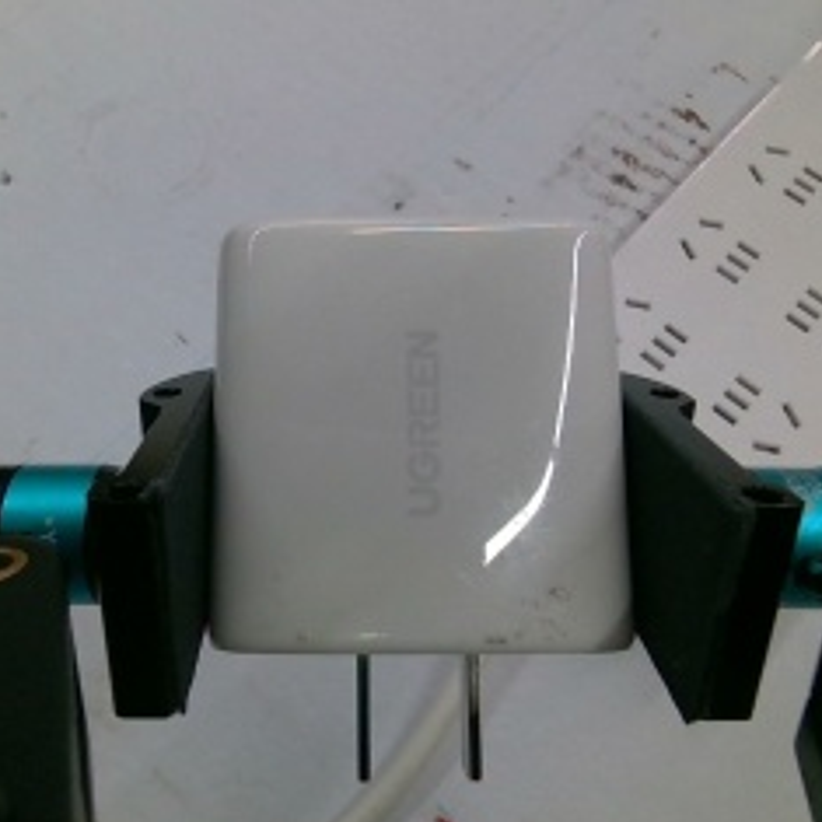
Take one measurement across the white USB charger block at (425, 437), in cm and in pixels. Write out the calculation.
True size ≈ 4.9 cm
Endpoints: (218, 437), (620, 437)
Size in pixels = 620 − 218 = 402 px
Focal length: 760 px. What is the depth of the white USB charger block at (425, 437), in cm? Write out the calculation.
Distance from the camera = focal length × true size ÷ size in pixels = 760 × 4.9 ÷ 402 = 9.3 cm
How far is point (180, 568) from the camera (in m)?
0.082
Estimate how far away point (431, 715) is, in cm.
20.8
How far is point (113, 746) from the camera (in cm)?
21.0
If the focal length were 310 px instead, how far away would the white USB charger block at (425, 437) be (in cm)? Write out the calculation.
Distance from the camera = focal length × true size ÷ size in pixels = 310 × 4.9 ÷ 402 = 3.8 cm
